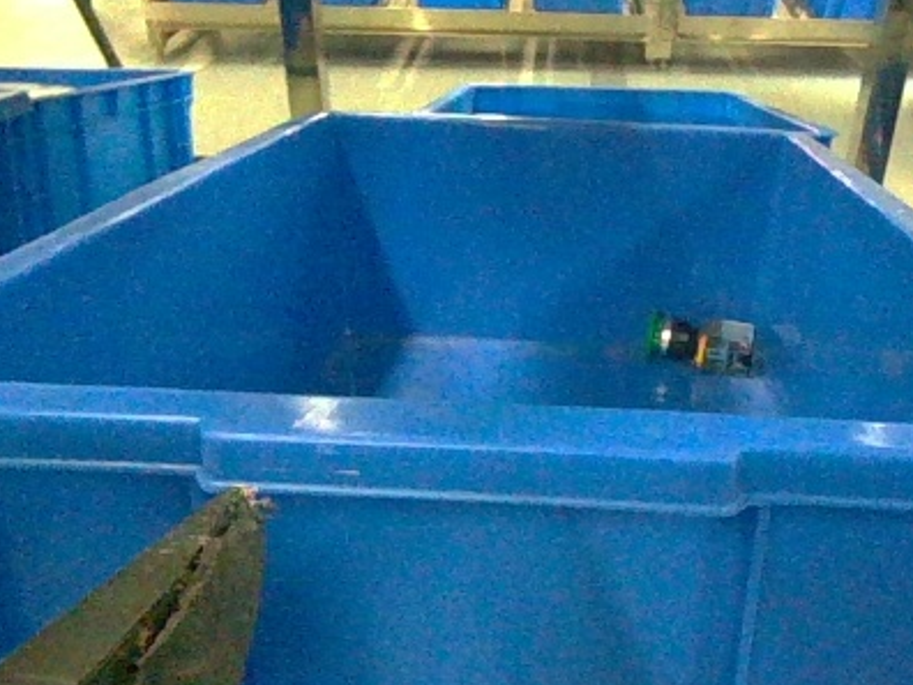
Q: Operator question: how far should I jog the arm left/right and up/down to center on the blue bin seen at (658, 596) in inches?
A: Right 0.6 inches, then down 4.1 inches
